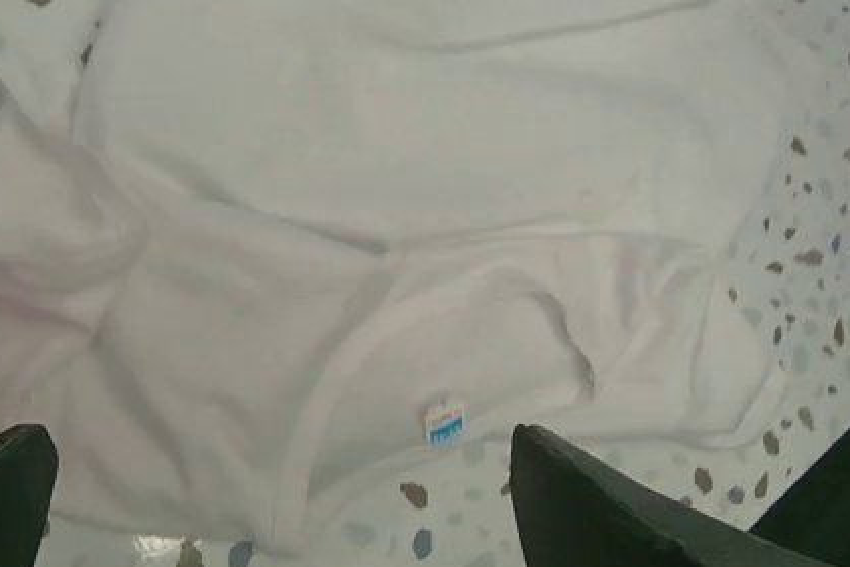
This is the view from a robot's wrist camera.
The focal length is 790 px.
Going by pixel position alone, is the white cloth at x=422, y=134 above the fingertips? Yes.
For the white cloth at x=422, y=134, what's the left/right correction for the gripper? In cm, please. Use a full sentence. In the left-right direction, the white cloth at x=422, y=134 is displaced from the claw by 6.6 cm to the right.
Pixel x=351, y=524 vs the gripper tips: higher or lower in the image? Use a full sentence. In the image, pixel x=351, y=524 appears lower than the gripper tips.
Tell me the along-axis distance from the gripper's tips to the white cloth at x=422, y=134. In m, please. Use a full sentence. Moving straight along its axis, the tool tip reaches the level of the white cloth at x=422, y=134 after 0.281 m.
